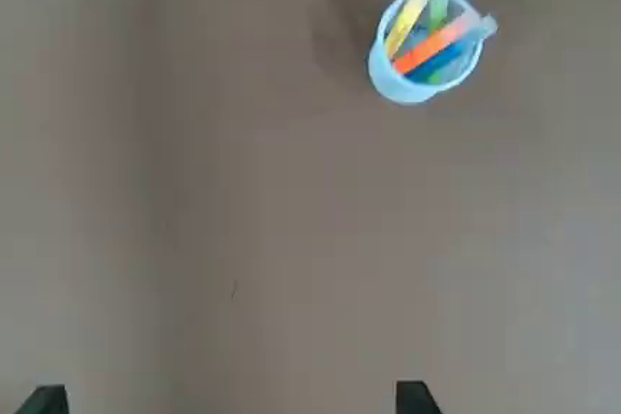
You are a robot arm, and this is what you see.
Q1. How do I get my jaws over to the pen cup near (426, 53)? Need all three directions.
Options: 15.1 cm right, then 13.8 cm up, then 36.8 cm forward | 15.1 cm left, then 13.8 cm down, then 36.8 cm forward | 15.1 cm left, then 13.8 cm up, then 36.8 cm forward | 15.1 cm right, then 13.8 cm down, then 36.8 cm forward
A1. 15.1 cm right, then 13.8 cm up, then 36.8 cm forward

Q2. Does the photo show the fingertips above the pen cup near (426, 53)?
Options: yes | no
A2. no

